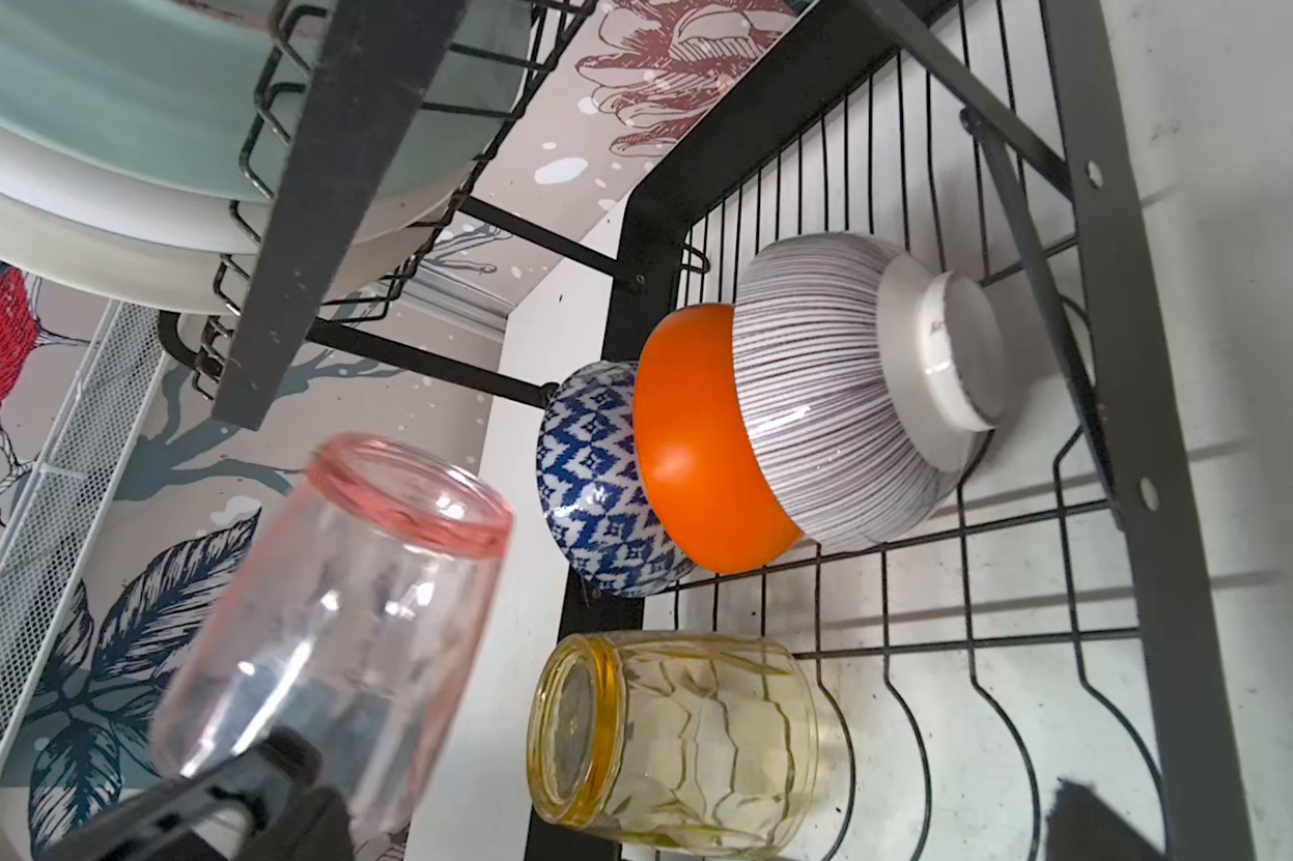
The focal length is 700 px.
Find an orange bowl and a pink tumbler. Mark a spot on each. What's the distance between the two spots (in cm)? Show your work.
Orange bowl: pixel (732, 528), depth ≈ 27.1 cm
Pink tumbler: pixel (338, 641), depth ≈ 19.1 cm
Offset across the image ≈ 11.3 cm
Depth offset = 27.1 − 19.1 = 8.0 cm
Distance = √(offset across the image² + depth offset²) = √(11.3² + 8.0²) = 13.8 cm
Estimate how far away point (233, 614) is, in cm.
19.4
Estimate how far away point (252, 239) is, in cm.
18.3
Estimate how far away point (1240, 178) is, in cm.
22.8
